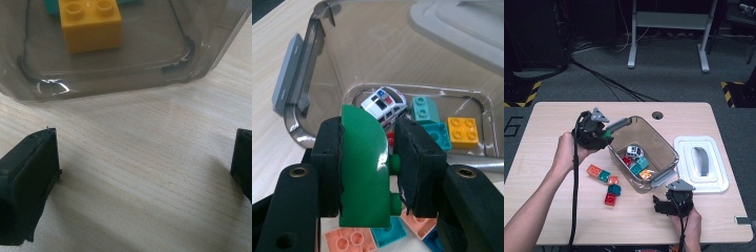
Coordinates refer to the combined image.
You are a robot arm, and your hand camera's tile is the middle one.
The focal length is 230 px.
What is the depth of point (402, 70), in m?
0.337
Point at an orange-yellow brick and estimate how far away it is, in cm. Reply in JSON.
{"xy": [464, 130], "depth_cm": 26.5}
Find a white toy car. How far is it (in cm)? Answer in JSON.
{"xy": [386, 102], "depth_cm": 27.0}
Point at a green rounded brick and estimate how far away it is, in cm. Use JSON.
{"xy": [365, 169], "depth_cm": 9.2}
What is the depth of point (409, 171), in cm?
8.6
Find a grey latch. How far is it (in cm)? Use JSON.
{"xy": [286, 78], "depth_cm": 21.0}
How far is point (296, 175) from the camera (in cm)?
7.1
